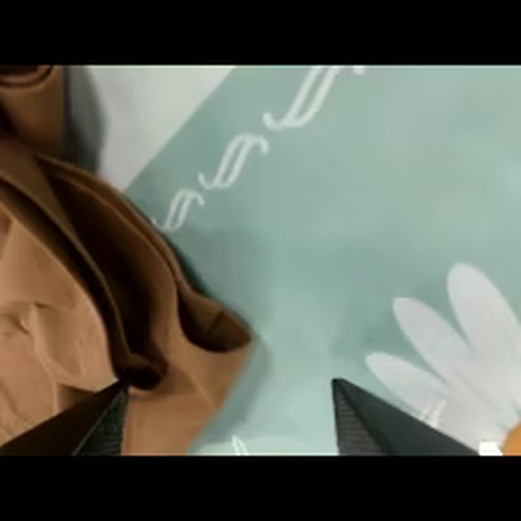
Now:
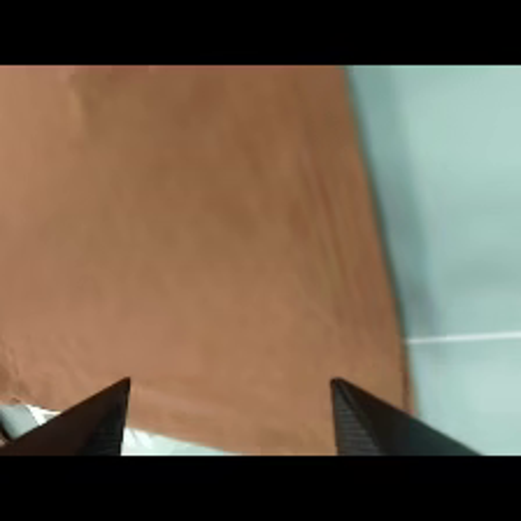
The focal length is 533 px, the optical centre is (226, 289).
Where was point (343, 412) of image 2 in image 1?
on the gripper
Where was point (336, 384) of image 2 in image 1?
on the gripper
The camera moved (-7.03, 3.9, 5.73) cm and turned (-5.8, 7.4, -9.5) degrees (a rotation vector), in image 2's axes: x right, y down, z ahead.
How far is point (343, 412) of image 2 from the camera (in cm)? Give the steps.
Same point in image 1: it moves with the camera, so can't triangulate
Depth by eye ~ 18.1 cm
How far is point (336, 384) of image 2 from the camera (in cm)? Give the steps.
Same point in image 1: it moves with the camera, so can't triangulate
Depth by eye ~ 18.9 cm
